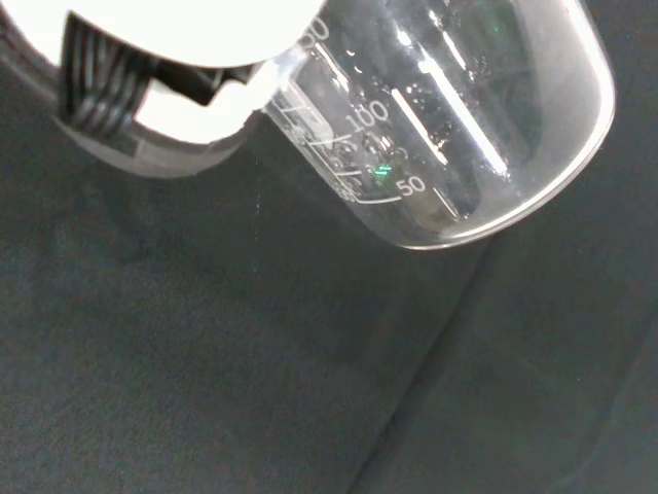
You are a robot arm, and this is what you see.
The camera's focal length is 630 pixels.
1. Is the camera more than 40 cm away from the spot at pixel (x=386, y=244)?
no
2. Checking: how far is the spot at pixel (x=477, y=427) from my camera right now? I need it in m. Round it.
Close to 0.42 m.
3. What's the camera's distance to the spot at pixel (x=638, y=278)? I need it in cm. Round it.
Looks like 49 cm.
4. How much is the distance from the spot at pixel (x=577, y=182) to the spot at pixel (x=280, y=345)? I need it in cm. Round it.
Best guess: 23 cm.
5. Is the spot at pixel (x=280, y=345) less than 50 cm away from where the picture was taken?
yes
